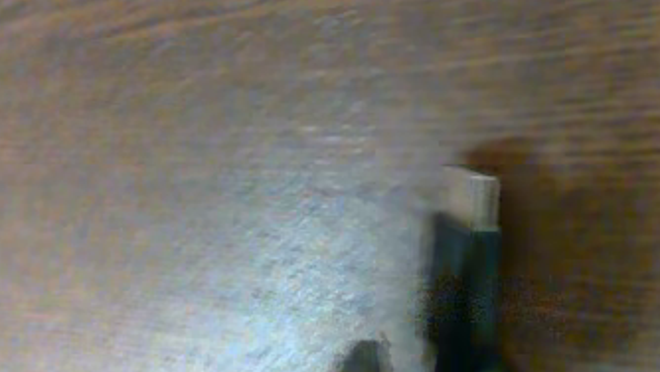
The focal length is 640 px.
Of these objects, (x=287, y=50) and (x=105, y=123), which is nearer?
(x=287, y=50)

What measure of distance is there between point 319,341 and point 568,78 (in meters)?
0.066

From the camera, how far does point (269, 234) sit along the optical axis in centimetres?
11.4

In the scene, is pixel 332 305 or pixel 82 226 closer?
pixel 332 305

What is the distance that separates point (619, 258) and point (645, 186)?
0.011 meters

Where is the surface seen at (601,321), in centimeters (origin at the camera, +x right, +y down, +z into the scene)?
(3.7, 1.9, 8.4)

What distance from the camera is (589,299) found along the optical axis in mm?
84

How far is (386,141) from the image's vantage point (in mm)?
94

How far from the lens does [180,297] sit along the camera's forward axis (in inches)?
5.31

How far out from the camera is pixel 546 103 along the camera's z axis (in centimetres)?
7.8

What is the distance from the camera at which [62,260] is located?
154 mm

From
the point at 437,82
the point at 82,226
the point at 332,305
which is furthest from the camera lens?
the point at 82,226

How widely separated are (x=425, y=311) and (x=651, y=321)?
0.110 ft

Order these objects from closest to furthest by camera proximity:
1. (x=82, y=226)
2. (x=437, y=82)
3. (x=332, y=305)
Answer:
(x=437, y=82), (x=332, y=305), (x=82, y=226)

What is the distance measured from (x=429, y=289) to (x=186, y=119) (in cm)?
5.1

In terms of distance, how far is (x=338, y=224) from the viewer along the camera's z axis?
10.4 centimetres

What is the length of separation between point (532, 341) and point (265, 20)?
6.2 centimetres

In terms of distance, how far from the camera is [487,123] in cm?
8.3

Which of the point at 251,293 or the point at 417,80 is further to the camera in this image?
the point at 251,293

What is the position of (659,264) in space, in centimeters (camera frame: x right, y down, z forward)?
(4.2, 1.0, 7.7)

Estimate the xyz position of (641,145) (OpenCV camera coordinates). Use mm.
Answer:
(37, -5, 73)

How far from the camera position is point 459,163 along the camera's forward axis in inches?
3.46
